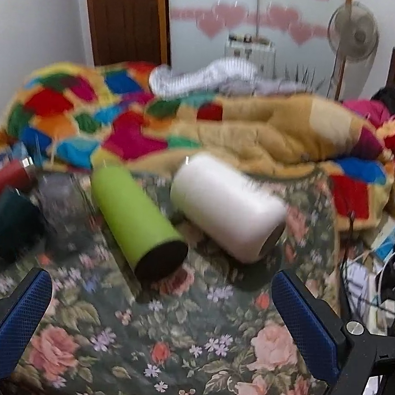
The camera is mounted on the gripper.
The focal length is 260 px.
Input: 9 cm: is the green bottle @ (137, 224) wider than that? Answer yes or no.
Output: no
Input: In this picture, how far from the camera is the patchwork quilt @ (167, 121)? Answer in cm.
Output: 76.7 cm
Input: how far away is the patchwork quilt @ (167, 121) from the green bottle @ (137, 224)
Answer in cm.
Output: 55.4 cm
